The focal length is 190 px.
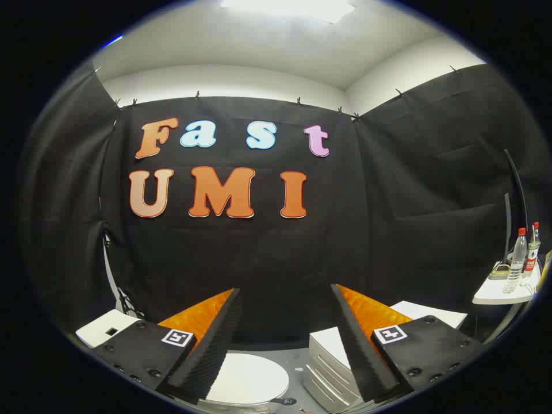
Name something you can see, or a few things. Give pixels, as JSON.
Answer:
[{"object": "small white desk", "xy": [499, 296]}, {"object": "closed white toilet lid", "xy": [248, 380]}]

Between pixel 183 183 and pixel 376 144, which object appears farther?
pixel 376 144

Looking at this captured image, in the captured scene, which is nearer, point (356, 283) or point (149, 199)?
point (149, 199)

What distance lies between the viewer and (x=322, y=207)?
50.53 inches

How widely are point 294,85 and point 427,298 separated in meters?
2.812

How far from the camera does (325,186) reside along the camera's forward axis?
131.3cm

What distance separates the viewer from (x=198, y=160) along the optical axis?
111.2 centimetres

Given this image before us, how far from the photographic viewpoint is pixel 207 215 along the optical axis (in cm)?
109.7

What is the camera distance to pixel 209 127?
3.817 ft

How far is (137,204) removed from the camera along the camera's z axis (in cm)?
100.9

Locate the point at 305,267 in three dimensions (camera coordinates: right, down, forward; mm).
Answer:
(196, 462, 1194)

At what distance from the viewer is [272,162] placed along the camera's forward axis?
48.71 inches

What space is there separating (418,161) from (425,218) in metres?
0.438

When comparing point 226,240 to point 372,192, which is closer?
point 226,240

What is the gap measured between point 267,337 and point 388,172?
5.565ft

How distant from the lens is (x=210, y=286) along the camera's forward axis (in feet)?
3.478

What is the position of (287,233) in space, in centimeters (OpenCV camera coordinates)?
(7.5, 19.7, 120.2)

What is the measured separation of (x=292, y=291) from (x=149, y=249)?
1.016m
